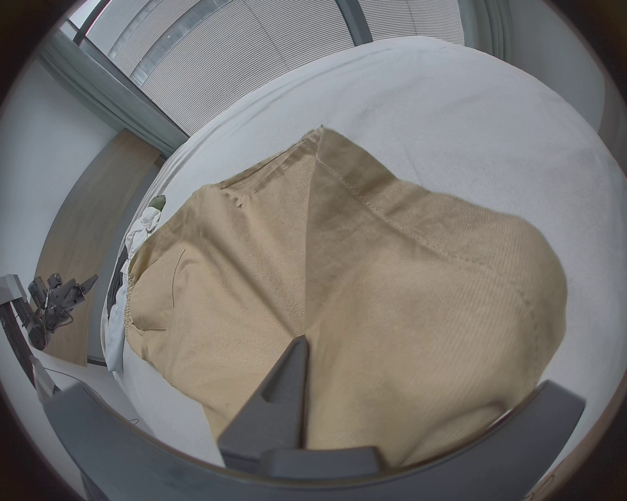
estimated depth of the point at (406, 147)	13.1 centimeters
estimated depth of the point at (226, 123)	46.4 centimeters
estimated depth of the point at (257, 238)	17.1 centimeters
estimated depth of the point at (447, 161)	10.8 centimeters
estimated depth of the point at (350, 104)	20.4 centimeters
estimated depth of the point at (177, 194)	38.4 centimeters
